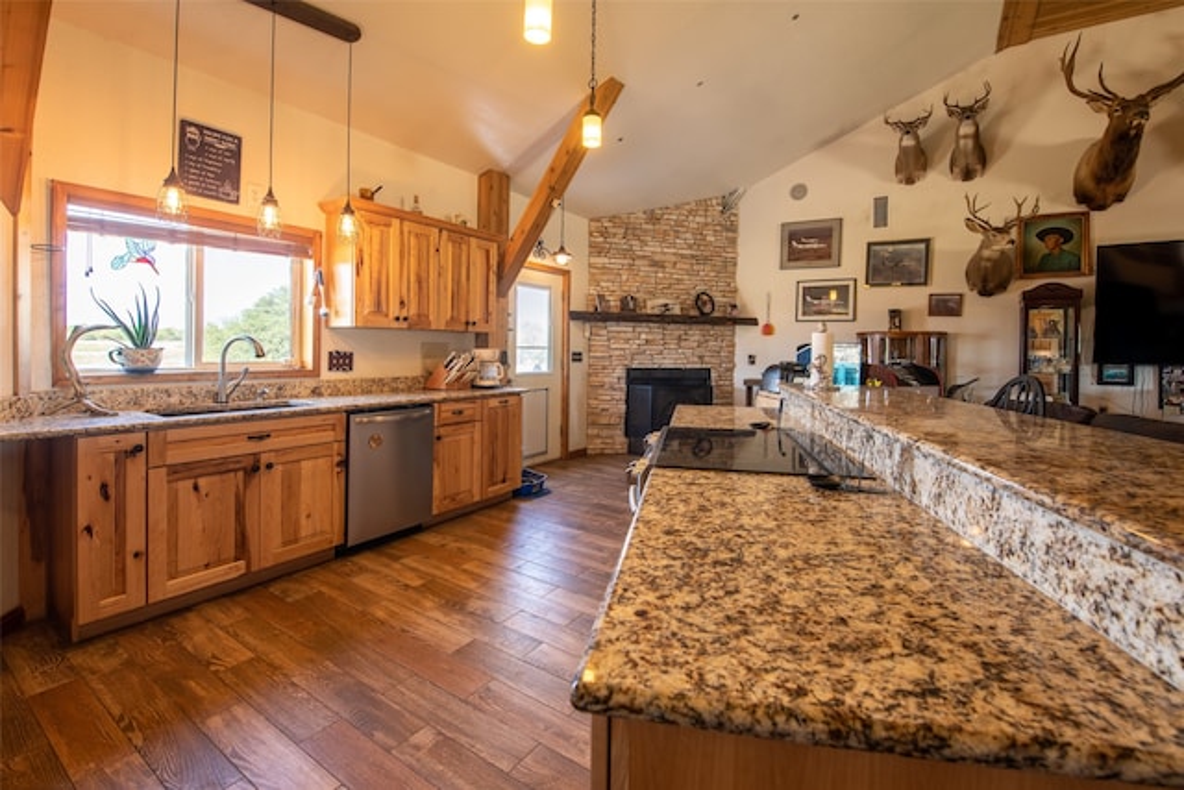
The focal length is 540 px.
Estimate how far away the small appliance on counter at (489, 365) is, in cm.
423.0
